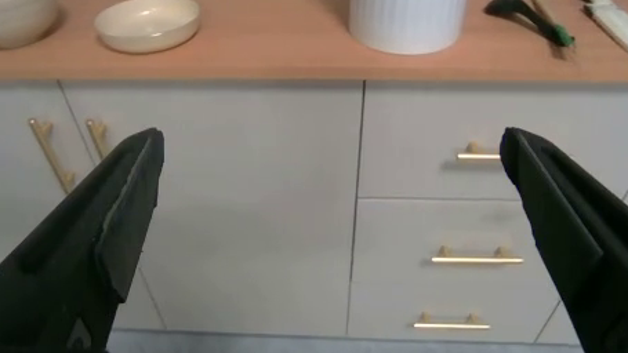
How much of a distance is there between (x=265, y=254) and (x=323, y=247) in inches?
3.96

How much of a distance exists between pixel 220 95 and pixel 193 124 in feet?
0.202

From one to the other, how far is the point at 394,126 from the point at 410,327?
1.728 feet

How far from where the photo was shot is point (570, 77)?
50.4 centimetres

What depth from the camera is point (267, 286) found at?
83.8 cm

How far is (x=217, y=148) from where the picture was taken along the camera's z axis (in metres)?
0.602

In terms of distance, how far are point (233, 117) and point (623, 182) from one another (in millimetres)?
546

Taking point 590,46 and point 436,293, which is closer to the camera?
point 590,46

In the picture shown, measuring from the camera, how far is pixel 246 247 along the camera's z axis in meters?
0.758

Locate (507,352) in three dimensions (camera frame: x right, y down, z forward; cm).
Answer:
(42.1, 38.3, 100.8)

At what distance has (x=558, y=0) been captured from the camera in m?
0.634

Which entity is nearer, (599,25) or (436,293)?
(599,25)

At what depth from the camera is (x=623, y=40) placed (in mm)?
531

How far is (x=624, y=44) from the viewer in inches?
20.78

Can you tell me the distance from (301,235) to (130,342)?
599 mm

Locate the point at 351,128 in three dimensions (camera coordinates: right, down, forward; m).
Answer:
(0.048, -0.061, 0.573)

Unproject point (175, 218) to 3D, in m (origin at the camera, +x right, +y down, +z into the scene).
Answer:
(-0.219, 0.067, 0.714)

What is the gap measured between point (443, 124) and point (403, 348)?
637 mm

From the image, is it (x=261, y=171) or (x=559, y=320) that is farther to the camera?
(x=559, y=320)

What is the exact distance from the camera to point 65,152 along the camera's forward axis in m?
0.623

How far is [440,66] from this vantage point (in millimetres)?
497
